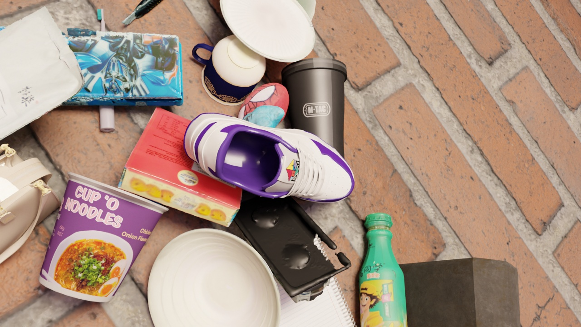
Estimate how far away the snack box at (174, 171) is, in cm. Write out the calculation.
Edge pixels: (129, 156), (241, 199)
Real size across the line of sight ≈ 15.9 cm
Size in the image = √((241 − 129)² + (199 − 156)²) = 120 px
Focal length ≈ 420 px
Depth = focal length × real size / size in the image = 420 × 15.9 / 120 = 55.6 cm
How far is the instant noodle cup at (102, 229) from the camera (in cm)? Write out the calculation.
Edge pixels: (119, 189), (80, 299)
Real size across the line of sight ≈ 13.6 cm
Size in the image = √((119 − 80)² + (299 − 189)²) = 117 px
Depth = focal length × real size / size in the image = 420 × 13.6 / 117 = 48.8 cm
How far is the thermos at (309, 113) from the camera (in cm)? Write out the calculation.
Edge pixels: (340, 61), (341, 155)
Real size across the line of sight ≈ 14.8 cm
Size in the image = √((341 − 340)² + (155 − 61)²) = 94 px
Depth = focal length × real size / size in the image = 420 × 14.8 / 94 = 66.1 cm
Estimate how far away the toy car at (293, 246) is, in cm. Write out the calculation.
Edge pixels: (243, 191), (325, 285)
Real size across the line of sight ≈ 16.8 cm
Size in the image = √((325 − 243)² + (285 − 191)²) = 125 px
Depth = focal length × real size / size in the image = 420 × 16.8 / 125 = 56.4 cm
